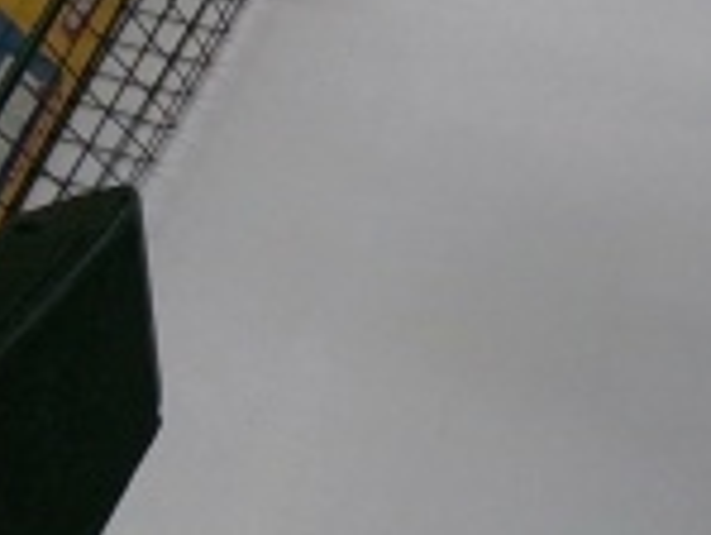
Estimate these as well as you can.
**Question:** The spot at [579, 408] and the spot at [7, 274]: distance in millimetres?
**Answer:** About 215 millimeters.

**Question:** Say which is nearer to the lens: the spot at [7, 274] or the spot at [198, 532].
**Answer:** The spot at [7, 274].

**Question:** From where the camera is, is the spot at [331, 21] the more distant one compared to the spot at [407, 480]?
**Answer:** Yes.

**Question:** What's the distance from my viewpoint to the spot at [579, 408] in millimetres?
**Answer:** About 274 millimeters.

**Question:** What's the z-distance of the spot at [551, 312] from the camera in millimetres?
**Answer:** About 284 millimeters.

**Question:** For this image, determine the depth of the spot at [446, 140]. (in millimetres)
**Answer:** About 310 millimeters.

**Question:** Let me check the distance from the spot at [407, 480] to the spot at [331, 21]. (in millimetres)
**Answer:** About 148 millimeters.

